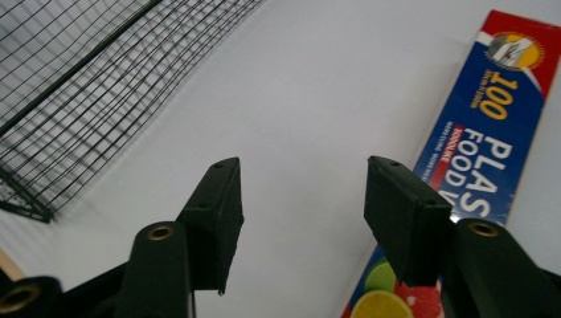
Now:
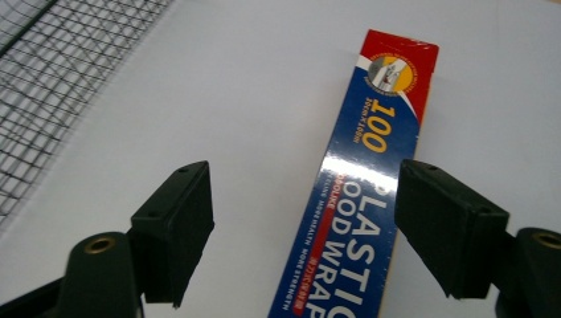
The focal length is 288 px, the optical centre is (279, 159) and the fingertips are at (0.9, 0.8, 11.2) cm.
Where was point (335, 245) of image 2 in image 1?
[448, 195]
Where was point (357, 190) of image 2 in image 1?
[473, 149]
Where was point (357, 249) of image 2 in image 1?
[472, 202]
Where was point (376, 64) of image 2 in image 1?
[498, 41]
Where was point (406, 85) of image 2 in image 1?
[531, 62]
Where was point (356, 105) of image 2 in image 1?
[474, 75]
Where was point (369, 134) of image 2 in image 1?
[488, 102]
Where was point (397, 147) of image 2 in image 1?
[519, 116]
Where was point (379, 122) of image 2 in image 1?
[499, 92]
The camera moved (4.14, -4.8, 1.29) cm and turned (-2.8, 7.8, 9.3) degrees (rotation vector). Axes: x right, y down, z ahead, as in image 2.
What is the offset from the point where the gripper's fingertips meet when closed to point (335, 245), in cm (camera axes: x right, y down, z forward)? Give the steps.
Same point in image 1: (448, 195)
Lens distortion: small
Corrected for the turn = (448, 195) rotated by (2.8, -7.8, -9.3) degrees = (401, 156)
Disparity in y = 156 - 245 = -89 px
Pixels from centre = 156 - 159 = -3 px
Depth = (focal length · move down - pixels from centre · move ahead) / disparity = (288 · (-4.8) - (-3) · 1.29) / (-89) = (-1382.4 - (-3.87)) / (-89) = -1378.53 / (-89) = 15.5 cm
Right of the camera = (x - centre x) · depth / focal length = (335 - 279) · 15.5 / 288 = 3.0 cm
Down from the camera = (y - centre y) · depth / focal length = (245 - 159) · 15.5 / 288 = 4.6 cm
From the fingertips = (right, down, depth) - fingertips = (3.0, 4.6, 15.5) - (0.9, 0.8, 11.2) = (2.1, 3.8, 4.3) cm
Between the fingers? no
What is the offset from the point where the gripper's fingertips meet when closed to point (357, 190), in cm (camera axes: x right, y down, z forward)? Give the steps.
Same point in image 1: (473, 149)
Lens distortion: small
Corrected for the turn = (473, 149) rotated by (2.8, -7.8, -9.3) degrees = (417, 110)
Disparity in y = 110 - 190 = -80 px
Pixels from centre = 110 - 159 = -49 px
Depth = (focal length · move down - pixels from centre · move ahead) / disparity = (288 · (-4.8) - (-49) · 1.29) / (-80) = (-1382.4 - (-63.21)) / (-80) = -1319.19 / (-80) = 16.5 cm
Right of the camera = (x - centre x) · depth / focal length = (357 - 279) · 16.5 / 288 = 4.5 cm
Down from the camera = (y - centre y) · depth / focal length = (190 - 159) · 16.5 / 288 = 1.8 cm
From the fingertips = (right, down, depth) - fingertips = (4.5, 1.8, 16.5) - (0.9, 0.8, 11.2) = (3.6, 1.0, 5.3) cm
Between the fingers? no
